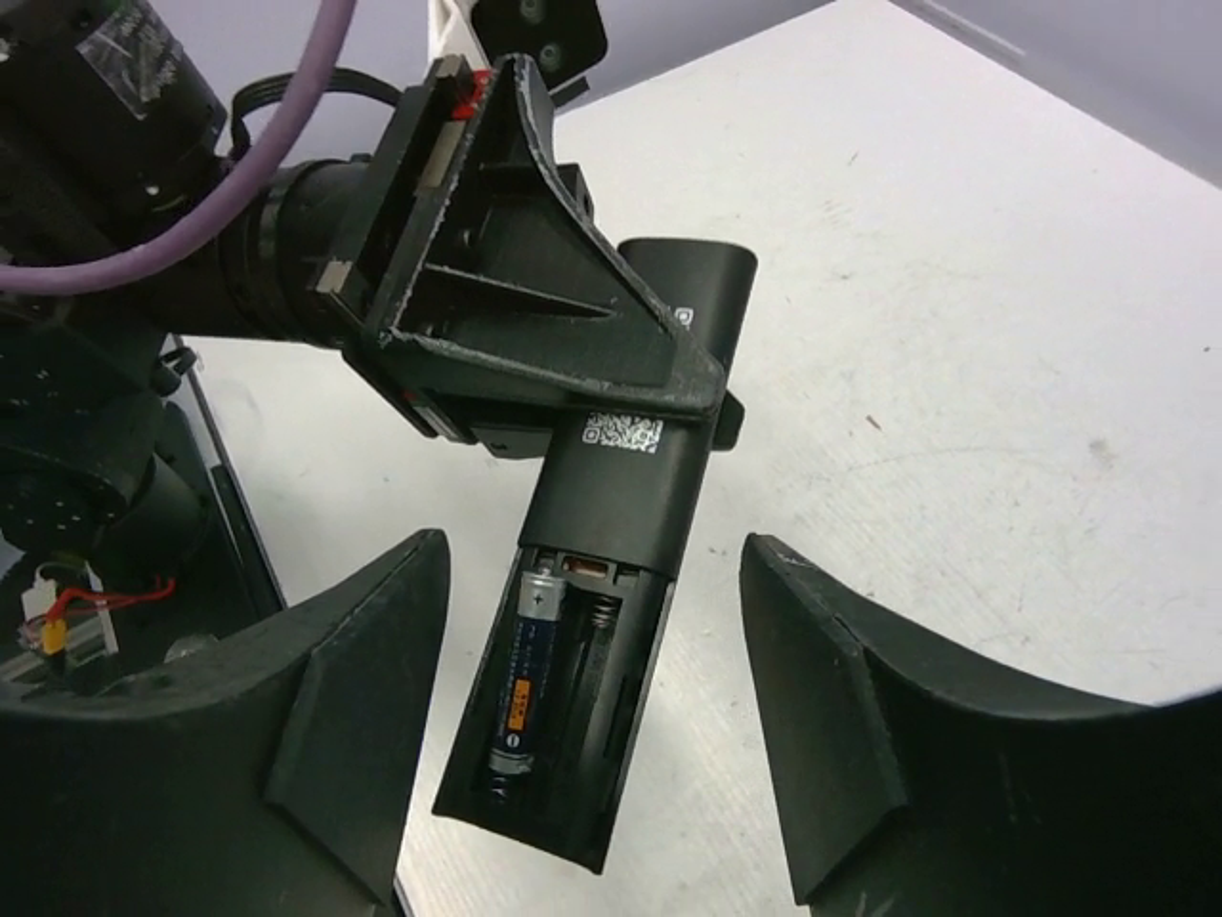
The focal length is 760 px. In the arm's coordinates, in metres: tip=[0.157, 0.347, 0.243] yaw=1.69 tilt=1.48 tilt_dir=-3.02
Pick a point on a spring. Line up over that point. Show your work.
Spring: at (604, 612)
Going straight down, the gripper lands at: (599, 590)
Gap right in the image: about 0.001 m
Gap up in the image: about -0.004 m
Image right, in the arm's axes = (cos(yaw), sin(yaw)) = (cos(1.69), sin(1.69)) = (-0.119, 0.993)
Image up, in the arm's axes = (-sin(yaw), cos(yaw)) = (-0.993, -0.119)
Move = gap right * image right + gap up * image up = 0.001 * (-0.119, 0.993) + (-0.004) * (-0.993, -0.119) = (0.004, 0.001) m
New position = tip + move = (0.157, 0.347) + (0.004, 0.001) = (0.161, 0.348) m
Distance to move = sqrt(0.004^2 + 0.001^2) = 0.004 m
Already lined up (within 0.02 m)? 0.004 < 0.02, so yes
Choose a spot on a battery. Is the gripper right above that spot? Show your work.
Battery: at (541, 597)
Going straight down, the gripper lands at: (599, 590)
Gap right in the image: about -0.012 m
Gap up in the image: about -0.002 m
Image right, in the arm's axes = (cos(yaw), sin(yaw)) = (cos(1.69), sin(1.69)) = (-0.119, 0.993)
Image up, in the arm's axes = (-sin(yaw), cos(yaw)) = (-0.993, -0.119)
Move = gap right * image right + gap up * image up = -0.012 * (-0.119, 0.993) + (-0.002) * (-0.993, -0.119) = (0.003, -0.012) m
New position = tip + move = (0.157, 0.347) + (0.003, -0.012) = (0.160, 0.335) m
Distance to move = sqrt(0.003^2 + (-0.012)^2) = 0.012 m
Lined up (within 0.02 m)? 0.012 < 0.02, so yes
